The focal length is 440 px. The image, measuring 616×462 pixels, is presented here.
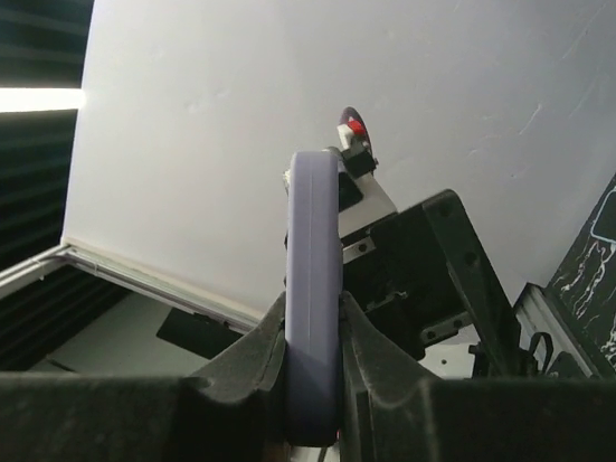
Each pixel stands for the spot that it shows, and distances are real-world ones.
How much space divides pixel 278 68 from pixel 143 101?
0.276m

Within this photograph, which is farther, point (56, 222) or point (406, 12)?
point (56, 222)

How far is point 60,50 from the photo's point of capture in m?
2.433

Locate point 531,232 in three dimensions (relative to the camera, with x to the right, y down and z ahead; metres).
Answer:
(0.401, 0.002, 0.771)

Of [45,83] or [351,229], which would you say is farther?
[45,83]

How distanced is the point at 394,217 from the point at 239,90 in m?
0.608

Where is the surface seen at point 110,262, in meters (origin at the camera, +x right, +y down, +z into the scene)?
(-0.430, 0.068, 0.960)

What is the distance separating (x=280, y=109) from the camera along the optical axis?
0.801m

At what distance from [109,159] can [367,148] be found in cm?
77.3

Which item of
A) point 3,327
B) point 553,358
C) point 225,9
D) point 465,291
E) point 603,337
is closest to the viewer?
point 465,291

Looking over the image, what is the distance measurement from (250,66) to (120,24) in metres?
0.261

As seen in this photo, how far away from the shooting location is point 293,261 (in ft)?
0.337

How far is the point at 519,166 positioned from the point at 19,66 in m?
2.432

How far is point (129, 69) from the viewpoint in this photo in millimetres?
840

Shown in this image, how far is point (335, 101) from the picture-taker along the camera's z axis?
776 millimetres

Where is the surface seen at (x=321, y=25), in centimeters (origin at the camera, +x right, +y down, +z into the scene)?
(2.3, -34.7, 74.4)

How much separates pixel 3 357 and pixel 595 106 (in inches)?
136.11

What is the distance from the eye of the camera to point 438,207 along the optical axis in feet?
0.865

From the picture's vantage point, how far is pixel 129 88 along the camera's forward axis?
851 mm

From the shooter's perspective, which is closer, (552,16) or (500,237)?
(552,16)

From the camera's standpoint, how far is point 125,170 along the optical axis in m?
0.904

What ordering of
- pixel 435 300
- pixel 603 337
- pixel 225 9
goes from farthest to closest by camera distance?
pixel 225 9
pixel 603 337
pixel 435 300

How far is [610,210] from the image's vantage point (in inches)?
24.42
